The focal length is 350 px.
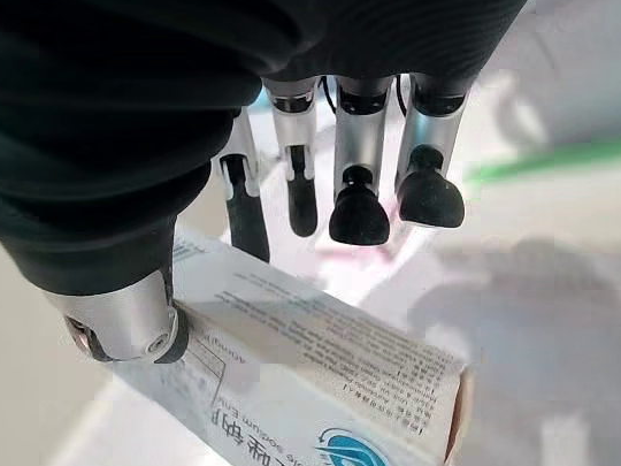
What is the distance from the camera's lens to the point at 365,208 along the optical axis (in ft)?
0.389

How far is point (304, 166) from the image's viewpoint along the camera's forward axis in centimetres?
13.3

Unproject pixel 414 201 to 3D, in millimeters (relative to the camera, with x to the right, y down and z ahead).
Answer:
(33, -10, 111)

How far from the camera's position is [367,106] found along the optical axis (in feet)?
0.380

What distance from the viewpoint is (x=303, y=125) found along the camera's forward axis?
4.98 inches

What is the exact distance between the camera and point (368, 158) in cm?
12.7

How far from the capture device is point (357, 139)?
12.3 centimetres

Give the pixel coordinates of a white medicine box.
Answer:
(311, 383)

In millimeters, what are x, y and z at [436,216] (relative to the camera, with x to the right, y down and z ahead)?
(40, -5, 110)

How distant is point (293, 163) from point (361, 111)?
3.1cm

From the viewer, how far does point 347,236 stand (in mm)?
117

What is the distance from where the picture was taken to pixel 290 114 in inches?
4.83
